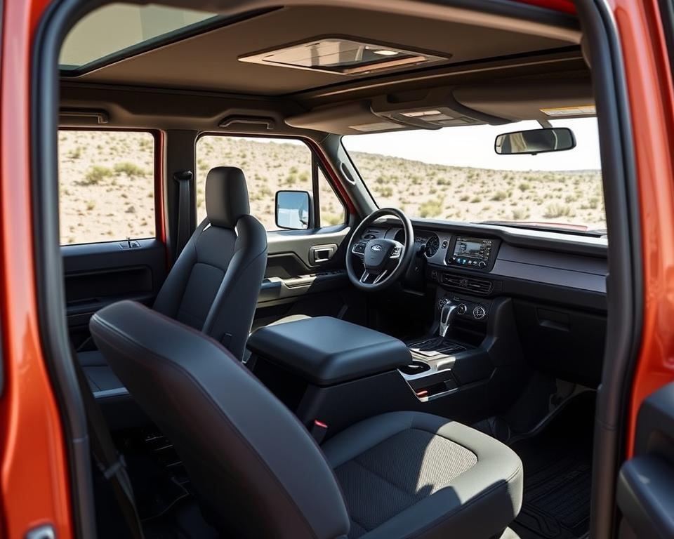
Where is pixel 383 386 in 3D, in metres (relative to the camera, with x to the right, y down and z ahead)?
(0.20, 0.50, 2.70)

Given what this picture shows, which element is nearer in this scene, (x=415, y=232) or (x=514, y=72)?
(x=514, y=72)

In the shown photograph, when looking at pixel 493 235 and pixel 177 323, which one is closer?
pixel 177 323

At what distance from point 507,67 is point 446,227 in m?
1.23

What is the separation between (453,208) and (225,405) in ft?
73.3

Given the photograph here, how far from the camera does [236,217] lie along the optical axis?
3385 millimetres

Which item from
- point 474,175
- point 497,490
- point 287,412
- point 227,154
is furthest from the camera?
point 474,175

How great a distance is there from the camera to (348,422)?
8.35ft

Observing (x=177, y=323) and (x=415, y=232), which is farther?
(x=415, y=232)

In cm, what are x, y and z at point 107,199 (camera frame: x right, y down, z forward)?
(-644, -196, 1752)

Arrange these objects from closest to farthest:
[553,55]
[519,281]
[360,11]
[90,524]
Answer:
[90,524], [360,11], [553,55], [519,281]

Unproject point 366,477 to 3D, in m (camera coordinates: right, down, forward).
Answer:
(0.10, 0.67, 2.00)

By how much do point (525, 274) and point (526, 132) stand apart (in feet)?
2.54

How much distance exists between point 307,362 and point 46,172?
1.78 m

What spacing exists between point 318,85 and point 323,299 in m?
1.51

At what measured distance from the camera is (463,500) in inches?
68.6

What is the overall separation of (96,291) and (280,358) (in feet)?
5.72

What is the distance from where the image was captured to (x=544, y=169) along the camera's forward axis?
26.4 m

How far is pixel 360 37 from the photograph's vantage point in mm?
2676

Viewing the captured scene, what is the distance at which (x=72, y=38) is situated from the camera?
2562mm

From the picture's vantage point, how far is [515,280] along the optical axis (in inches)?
139

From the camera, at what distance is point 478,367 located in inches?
141

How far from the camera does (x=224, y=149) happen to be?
24141mm
